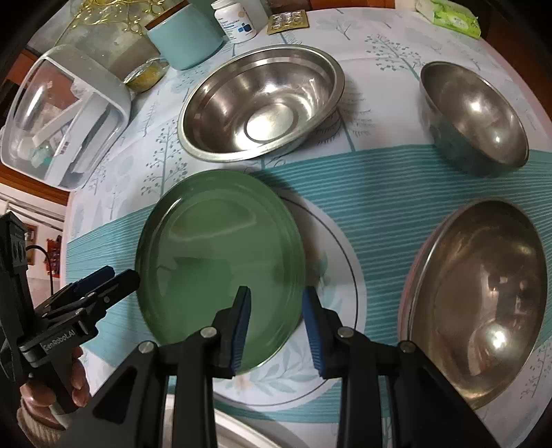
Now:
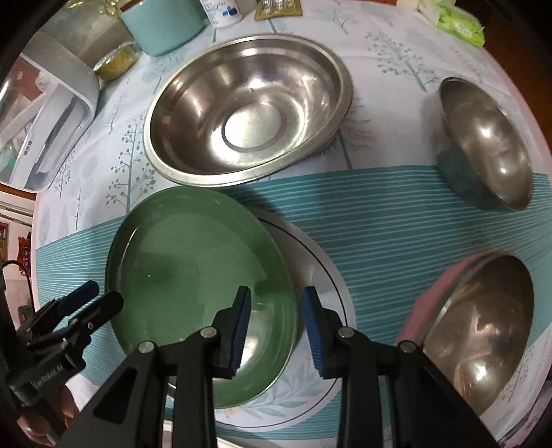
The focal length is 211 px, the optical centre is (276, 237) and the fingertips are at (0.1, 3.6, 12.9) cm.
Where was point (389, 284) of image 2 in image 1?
[395, 251]
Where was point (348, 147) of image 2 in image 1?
[351, 134]
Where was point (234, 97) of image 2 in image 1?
[254, 100]
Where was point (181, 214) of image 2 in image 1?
[210, 196]
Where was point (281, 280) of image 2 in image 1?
[295, 251]
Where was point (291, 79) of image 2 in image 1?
[299, 82]
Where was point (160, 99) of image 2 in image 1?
[191, 101]
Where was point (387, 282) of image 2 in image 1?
[394, 248]
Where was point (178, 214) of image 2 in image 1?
[207, 197]
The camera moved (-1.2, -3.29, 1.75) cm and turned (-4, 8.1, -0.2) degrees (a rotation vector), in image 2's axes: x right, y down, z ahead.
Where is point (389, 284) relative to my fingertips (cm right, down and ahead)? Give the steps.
In image 1: (395, 251)
Lens distortion: too large to triangulate
Estimated depth ≈ 13.0 cm
Right of the camera ≈ 7.9 cm
Down from the camera ≈ 3.3 cm
From the fingertips = (right, down, depth) - fingertips = (7.9, 3.3, 13.0) - (0.1, 3.6, 12.9) = (7.8, -0.3, 0.1) cm
Between the fingers? no
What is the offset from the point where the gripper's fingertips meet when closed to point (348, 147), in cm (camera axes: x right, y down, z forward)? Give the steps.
In image 1: (351, 134)
Lens distortion: too large to triangulate
Estimated depth ≈ 14.4 cm
Right of the camera ≈ 5.5 cm
Down from the camera ≈ -6.9 cm
From the fingertips = (right, down, depth) - fingertips = (5.5, -6.9, 14.4) - (0.1, 3.6, 12.9) = (5.4, -10.5, 1.5) cm
Between the fingers? no
